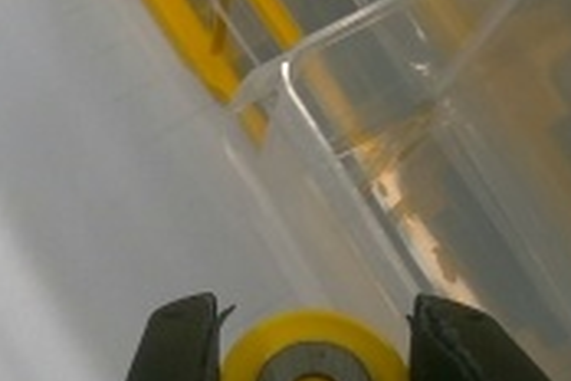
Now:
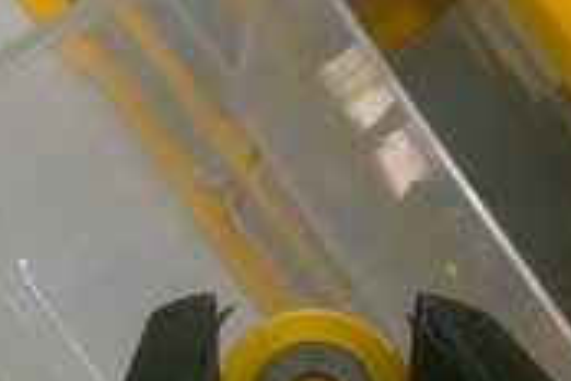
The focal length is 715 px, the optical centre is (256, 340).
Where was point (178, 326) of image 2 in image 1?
on the gripper
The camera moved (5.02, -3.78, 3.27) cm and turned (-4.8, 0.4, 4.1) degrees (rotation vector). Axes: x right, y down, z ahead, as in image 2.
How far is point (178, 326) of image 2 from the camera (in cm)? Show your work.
In image 1: it moves with the camera, so can't triangulate
Estimated depth ≈ 9.8 cm
